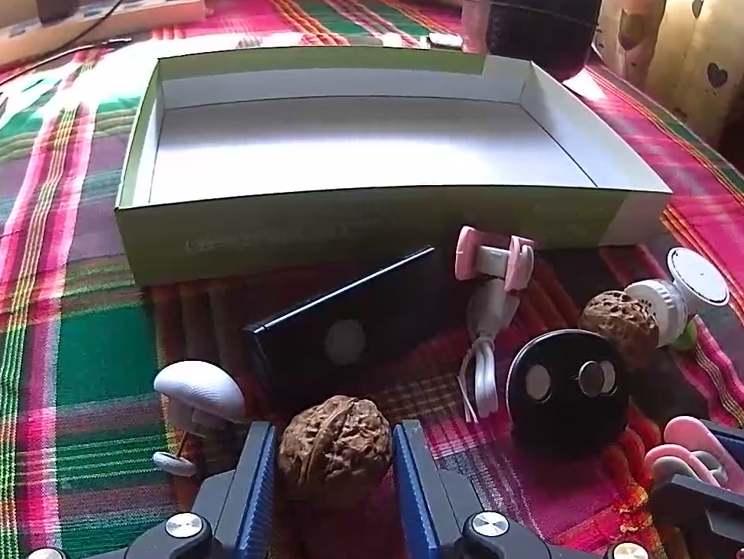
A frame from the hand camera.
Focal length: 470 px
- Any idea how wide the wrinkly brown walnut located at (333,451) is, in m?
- 0.029 m
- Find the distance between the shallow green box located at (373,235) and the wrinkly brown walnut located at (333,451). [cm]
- 8.6 cm
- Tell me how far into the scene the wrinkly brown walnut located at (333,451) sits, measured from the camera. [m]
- 0.108 m
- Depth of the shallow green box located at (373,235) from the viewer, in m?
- 0.168 m
